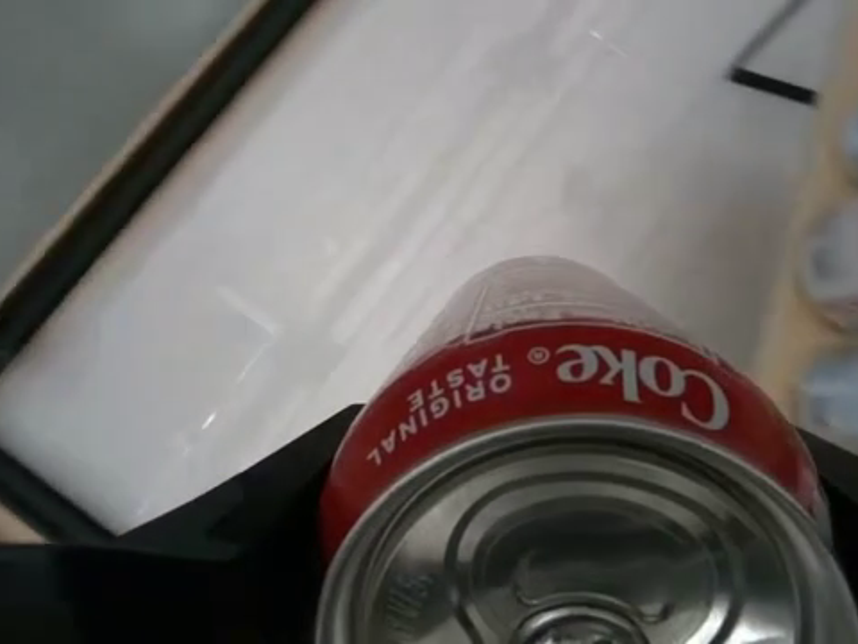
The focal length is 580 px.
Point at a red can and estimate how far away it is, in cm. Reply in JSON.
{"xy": [567, 449], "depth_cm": 6.3}
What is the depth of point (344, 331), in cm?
40.2
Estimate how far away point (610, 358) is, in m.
0.066
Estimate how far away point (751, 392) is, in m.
0.069
